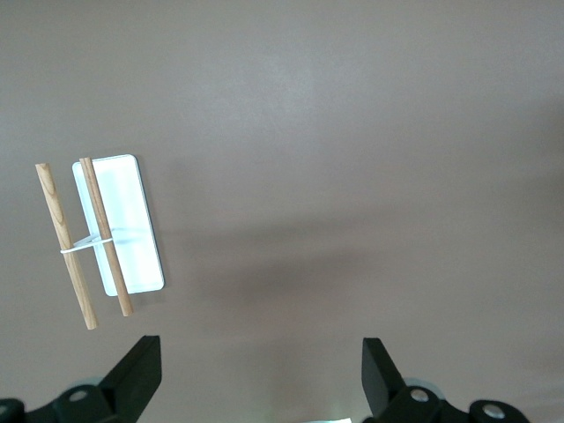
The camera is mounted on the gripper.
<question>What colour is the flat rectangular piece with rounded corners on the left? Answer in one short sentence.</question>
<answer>The flat rectangular piece is white.</answer>
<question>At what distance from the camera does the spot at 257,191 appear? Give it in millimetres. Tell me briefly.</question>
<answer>Roughly 571 mm from the viewpoint.</answer>
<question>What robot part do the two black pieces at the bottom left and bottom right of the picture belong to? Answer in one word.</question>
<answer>Gripper</answer>
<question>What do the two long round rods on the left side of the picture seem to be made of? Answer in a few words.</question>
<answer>Light brown wood</answer>
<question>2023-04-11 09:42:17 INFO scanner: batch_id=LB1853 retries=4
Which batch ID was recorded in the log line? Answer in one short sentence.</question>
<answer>The batch ID recorded was LB1853.</answer>
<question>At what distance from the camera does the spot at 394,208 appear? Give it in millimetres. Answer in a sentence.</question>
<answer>It's roughly 578 mm from the lens.</answer>
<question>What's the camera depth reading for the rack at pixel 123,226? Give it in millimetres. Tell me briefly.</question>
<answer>579 mm, roughly.</answer>
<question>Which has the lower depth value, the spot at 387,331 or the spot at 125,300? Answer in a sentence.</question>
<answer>The spot at 125,300 is in front.</answer>
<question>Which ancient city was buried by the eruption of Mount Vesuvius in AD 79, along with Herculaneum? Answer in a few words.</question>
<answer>The city of Pompeii</answer>
